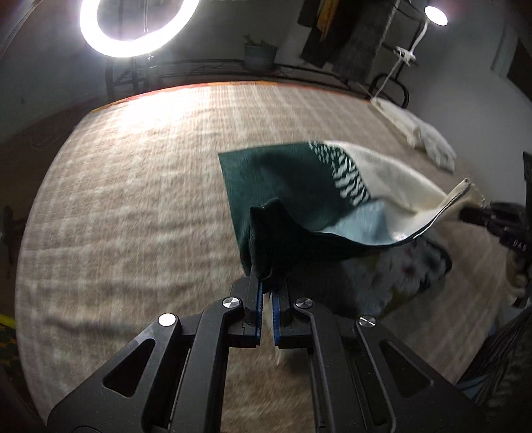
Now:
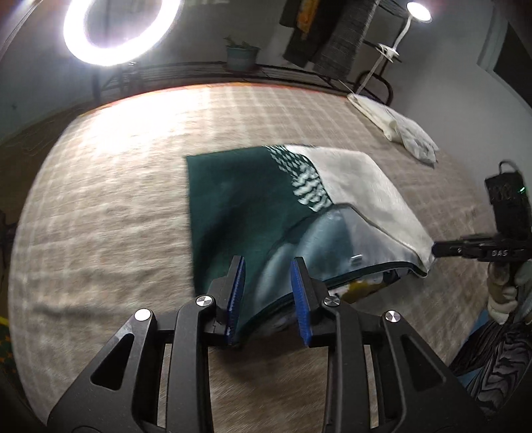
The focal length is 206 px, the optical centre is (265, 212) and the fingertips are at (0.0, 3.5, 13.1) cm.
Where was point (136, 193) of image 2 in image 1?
[163, 197]
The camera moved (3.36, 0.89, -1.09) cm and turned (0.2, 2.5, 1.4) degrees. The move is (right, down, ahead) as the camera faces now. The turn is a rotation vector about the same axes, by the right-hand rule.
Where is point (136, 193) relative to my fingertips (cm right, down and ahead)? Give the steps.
Same point in image 1: (163, 197)
Lens distortion: too large to triangulate
Depth by eye ≈ 21.0 cm
Right of the camera ≈ -15.4 cm
Down from the camera ≈ -2.3 cm
Offset = (right, down, depth) − fingertips = (-15.4, -2.3, 21.0) − (0.0, 3.5, 13.1) = (-15.4, -5.8, 7.9) cm
Would closing now pinch that exact spot? no
